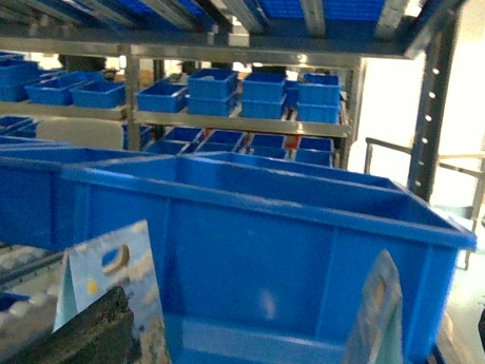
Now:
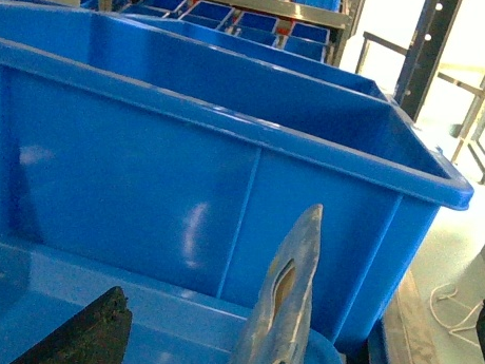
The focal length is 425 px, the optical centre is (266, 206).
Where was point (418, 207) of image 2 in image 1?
[443, 252]
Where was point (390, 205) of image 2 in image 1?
[425, 253]
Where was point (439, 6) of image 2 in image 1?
[428, 117]
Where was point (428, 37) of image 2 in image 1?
[425, 140]
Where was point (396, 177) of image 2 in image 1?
[426, 234]
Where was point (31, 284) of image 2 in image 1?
[184, 344]
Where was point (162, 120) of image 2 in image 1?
[272, 218]
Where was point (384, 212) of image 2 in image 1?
[422, 259]
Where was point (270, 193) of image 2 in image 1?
[345, 256]
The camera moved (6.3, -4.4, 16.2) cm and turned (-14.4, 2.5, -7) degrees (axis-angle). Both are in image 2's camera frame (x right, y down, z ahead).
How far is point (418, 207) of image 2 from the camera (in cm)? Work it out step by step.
Same point in image 1: (443, 252)
Lens distortion: small
Corrected for the turn = (443, 252) rotated by (14.4, -2.5, 7) degrees = (421, 165)
Shift in y = 165 − 207 = -42 px
Pixels from centre = 165 − 206 = -41 px
Depth = (focal length × move down − pixels from centre × move ahead) / shift = (425 × (-4.4) − (-41) × 16.2) / (-42) = (-1870 − (-664.2)) / (-42) = -1205.8 / (-42) = 28.7 cm
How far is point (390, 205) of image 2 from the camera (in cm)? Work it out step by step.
Same point in image 1: (425, 253)
Lens distortion: small
Corrected for the turn = (425, 253) rotated by (14.4, -2.5, 7) degrees = (404, 164)
Shift in y = 164 − 205 = -41 px
Pixels from centre = 164 − 206 = -42 px
Depth = (focal length × move down − pixels from centre × move ahead) / shift = (425 × (-4.4) − (-42) × 16.2) / (-41) = (-1870 − (-680.4)) / (-41) = -1189.6 / (-41) = 29.0 cm
